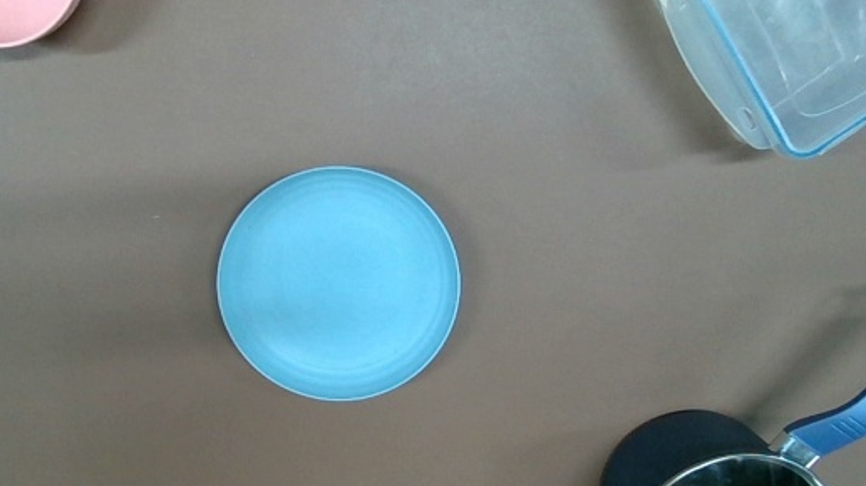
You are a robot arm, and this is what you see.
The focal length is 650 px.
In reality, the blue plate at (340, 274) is 0.202 metres wide.
